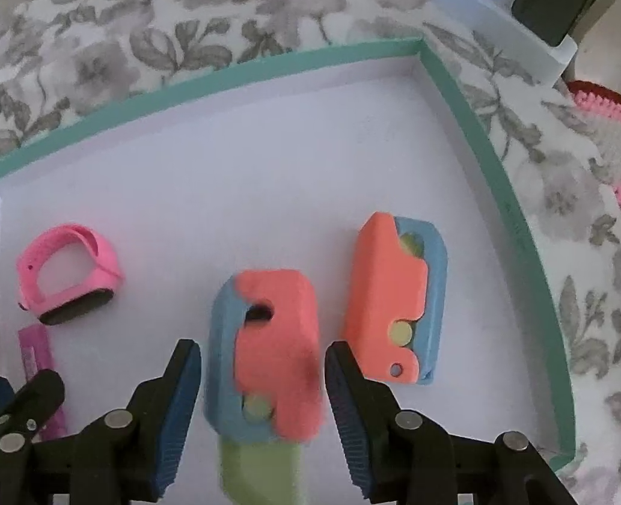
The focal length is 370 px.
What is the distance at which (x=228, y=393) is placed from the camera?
4.17 inches

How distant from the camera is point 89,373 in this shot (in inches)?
6.15

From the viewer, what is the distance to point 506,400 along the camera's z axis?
0.154 metres

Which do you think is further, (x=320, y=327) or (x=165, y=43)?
(x=165, y=43)

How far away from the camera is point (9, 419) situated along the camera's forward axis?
88 mm

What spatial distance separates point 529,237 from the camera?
0.149 meters

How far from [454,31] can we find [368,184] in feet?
0.503

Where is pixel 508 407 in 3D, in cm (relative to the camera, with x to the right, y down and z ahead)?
(10.0, 7.5, 15.3)

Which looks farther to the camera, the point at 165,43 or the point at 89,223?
the point at 165,43

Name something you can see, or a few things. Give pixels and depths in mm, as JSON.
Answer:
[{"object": "toy knife", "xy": [266, 370], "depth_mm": 108}]

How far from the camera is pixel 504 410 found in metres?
0.153

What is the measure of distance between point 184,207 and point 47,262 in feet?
0.293

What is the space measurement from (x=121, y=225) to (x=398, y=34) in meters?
0.215

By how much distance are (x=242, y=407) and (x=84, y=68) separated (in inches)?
9.91

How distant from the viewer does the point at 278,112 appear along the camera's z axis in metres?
0.196

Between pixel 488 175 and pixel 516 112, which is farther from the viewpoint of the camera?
pixel 516 112

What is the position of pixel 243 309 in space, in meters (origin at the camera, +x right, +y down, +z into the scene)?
(-0.021, 0.018, 0.117)

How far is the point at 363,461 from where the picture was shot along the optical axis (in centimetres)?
7.5
